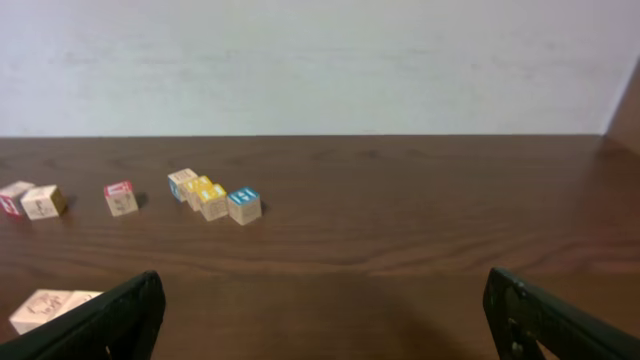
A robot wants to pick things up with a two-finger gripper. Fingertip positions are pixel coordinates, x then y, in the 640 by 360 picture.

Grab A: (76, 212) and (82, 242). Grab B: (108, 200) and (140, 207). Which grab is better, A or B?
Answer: B

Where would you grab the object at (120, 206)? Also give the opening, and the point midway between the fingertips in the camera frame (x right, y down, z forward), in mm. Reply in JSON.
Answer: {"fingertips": [[99, 210], [142, 193]], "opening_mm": 53, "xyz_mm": [-252, 29, 415]}

